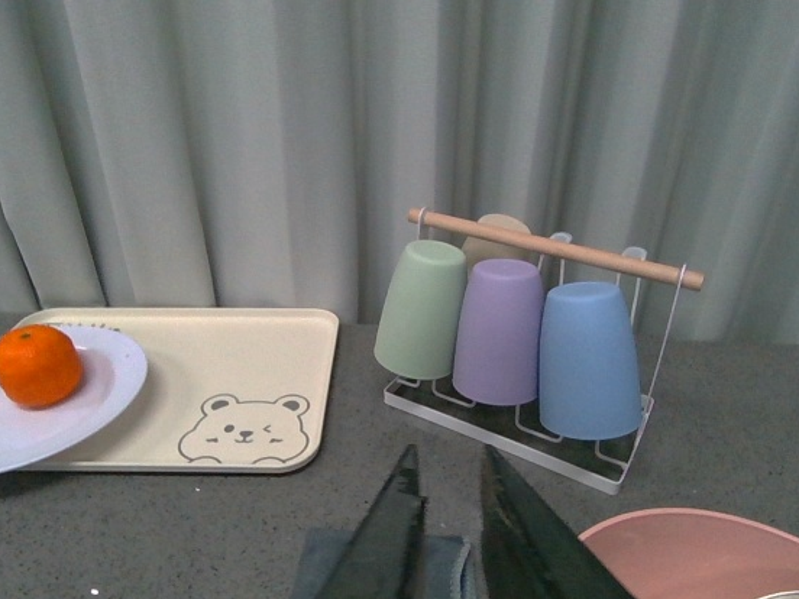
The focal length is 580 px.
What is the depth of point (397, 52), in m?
0.573
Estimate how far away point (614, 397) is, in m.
0.424
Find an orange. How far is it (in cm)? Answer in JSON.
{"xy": [35, 358], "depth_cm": 52.8}
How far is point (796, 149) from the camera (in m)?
0.599
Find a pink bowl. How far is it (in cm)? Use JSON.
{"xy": [688, 562], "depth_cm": 33.5}
